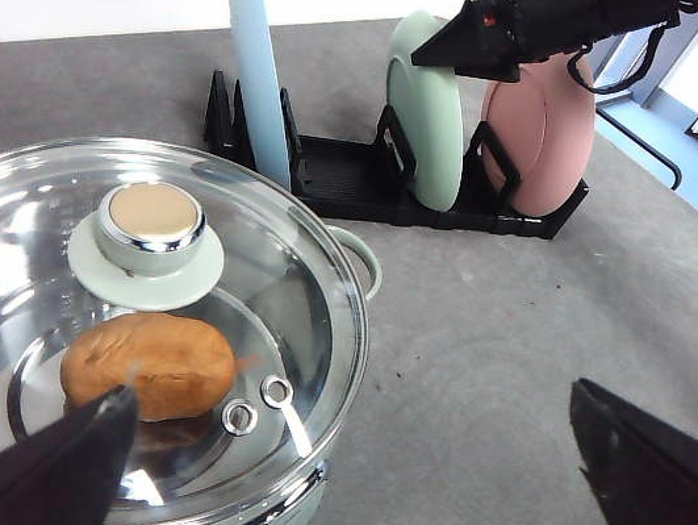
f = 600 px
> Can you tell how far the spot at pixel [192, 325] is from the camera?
Maybe 357 mm.
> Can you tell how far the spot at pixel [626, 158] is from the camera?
Maybe 941 mm.
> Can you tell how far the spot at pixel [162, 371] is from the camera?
Maybe 333 mm.
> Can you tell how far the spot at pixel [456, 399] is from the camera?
Maybe 505 mm.
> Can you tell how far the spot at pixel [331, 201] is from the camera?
Maybe 603 mm.
